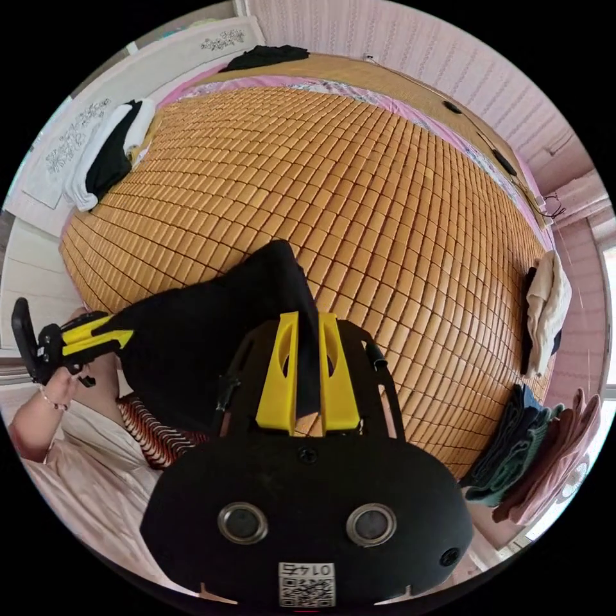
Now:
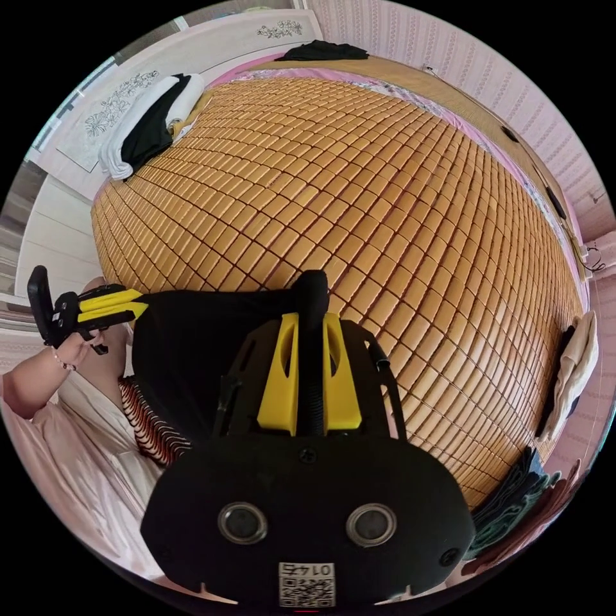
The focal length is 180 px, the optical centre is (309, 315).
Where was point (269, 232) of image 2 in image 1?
[231, 233]
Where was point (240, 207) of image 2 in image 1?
[204, 217]
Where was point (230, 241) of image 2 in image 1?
[199, 246]
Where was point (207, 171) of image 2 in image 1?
[169, 190]
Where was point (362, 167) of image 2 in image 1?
[303, 166]
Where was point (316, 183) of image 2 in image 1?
[266, 186]
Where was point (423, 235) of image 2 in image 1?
[362, 212]
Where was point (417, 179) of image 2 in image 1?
[353, 167]
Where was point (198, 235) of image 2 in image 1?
[171, 247]
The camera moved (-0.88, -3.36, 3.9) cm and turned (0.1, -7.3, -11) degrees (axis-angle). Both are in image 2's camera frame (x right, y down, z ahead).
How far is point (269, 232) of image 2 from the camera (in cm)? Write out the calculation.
Same point in image 1: (231, 233)
Lens distortion: too large to triangulate
Depth ≈ 21.6 cm
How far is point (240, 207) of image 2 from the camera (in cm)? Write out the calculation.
Same point in image 1: (204, 217)
Lens distortion: too large to triangulate
Depth ≈ 22.2 cm
